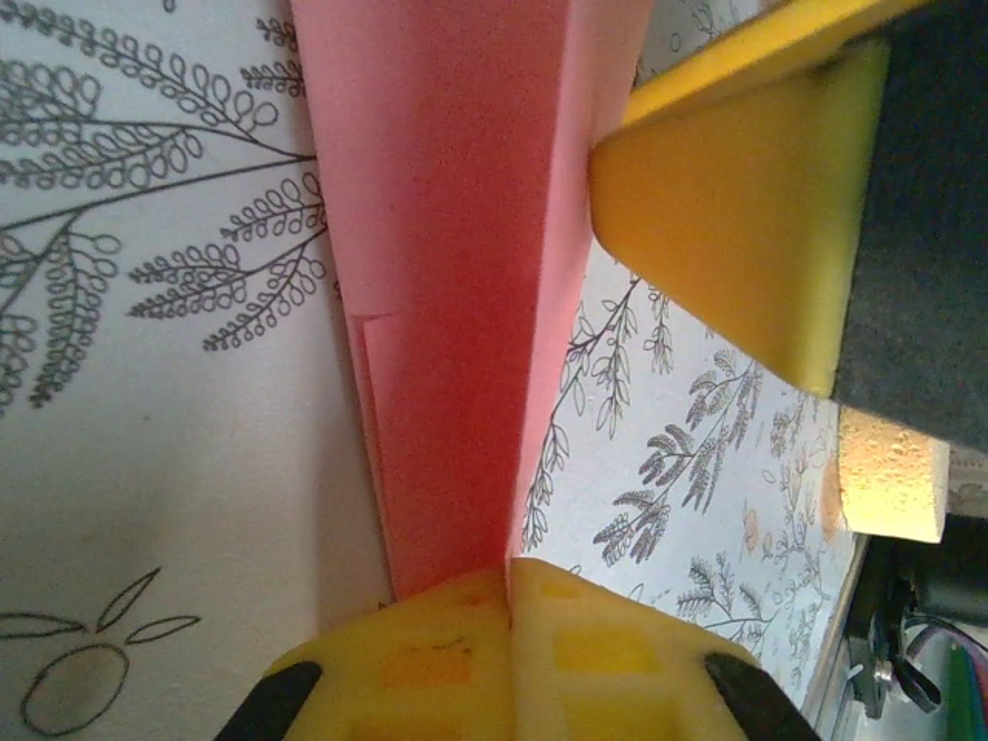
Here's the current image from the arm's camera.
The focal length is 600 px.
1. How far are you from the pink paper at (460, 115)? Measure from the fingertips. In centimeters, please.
6.9 cm.
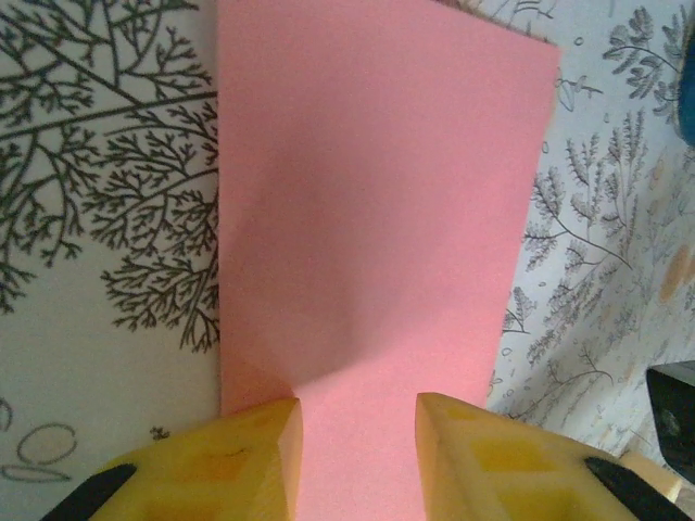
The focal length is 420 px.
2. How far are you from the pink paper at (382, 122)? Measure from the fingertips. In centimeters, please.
6.3 cm.
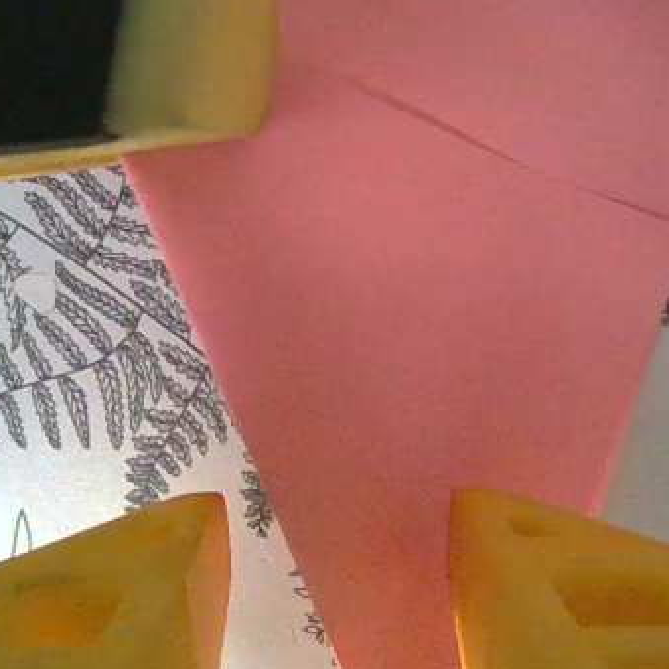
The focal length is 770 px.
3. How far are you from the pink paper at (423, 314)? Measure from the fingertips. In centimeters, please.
3.1 cm.
